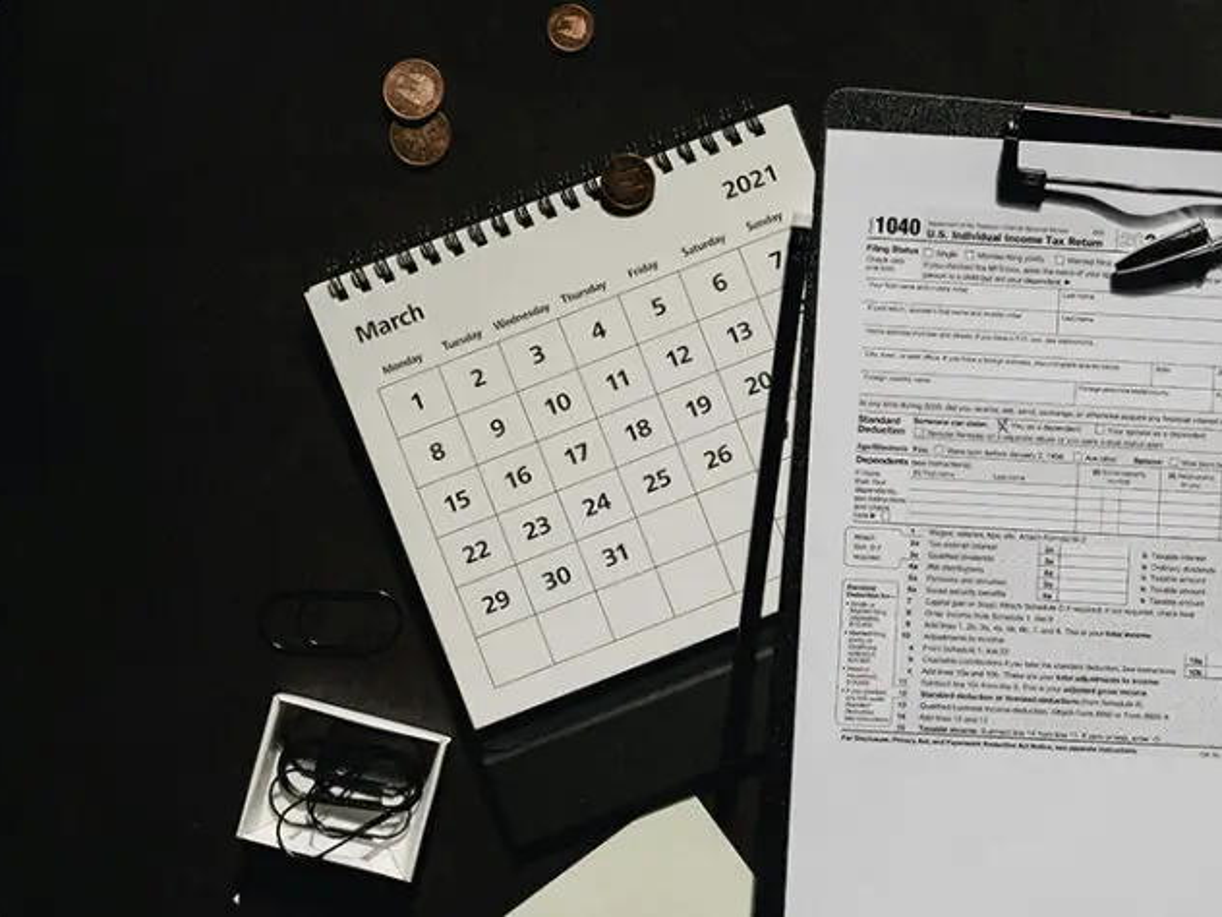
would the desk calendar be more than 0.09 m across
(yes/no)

yes

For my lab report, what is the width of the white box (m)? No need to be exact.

0.06 m

